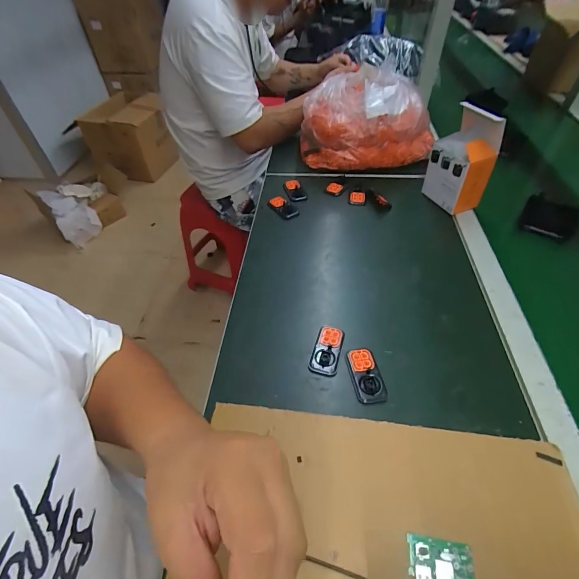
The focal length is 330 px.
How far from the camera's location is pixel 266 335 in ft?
1.571

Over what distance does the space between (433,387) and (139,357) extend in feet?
1.173

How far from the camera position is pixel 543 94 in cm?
107.6

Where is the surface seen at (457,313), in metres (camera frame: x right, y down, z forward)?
(0.261, 0.037, 0.505)

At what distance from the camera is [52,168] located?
2.237m

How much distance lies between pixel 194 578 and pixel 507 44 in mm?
1833

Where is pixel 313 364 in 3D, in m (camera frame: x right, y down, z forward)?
(0.032, 0.101, 0.437)

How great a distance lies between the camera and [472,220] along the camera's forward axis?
0.610 m

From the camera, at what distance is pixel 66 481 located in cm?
20.8

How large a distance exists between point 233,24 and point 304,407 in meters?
0.856

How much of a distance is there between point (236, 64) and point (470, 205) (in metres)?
0.588

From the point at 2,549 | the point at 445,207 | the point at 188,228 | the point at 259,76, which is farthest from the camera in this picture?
the point at 188,228

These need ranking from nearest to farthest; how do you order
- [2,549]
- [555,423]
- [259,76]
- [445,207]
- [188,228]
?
[2,549] < [555,423] < [445,207] < [259,76] < [188,228]

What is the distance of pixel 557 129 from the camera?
39.14 inches

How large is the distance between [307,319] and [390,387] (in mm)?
149

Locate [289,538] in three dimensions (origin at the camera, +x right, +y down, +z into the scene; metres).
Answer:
(0.000, 0.120, 0.157)

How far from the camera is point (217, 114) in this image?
0.820 metres

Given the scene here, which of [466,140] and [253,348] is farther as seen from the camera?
[466,140]

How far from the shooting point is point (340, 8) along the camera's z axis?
1.442 metres

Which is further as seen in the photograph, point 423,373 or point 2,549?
point 423,373

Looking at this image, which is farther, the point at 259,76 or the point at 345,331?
the point at 259,76

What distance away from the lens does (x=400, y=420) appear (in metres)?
0.383

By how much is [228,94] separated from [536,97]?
3.498ft
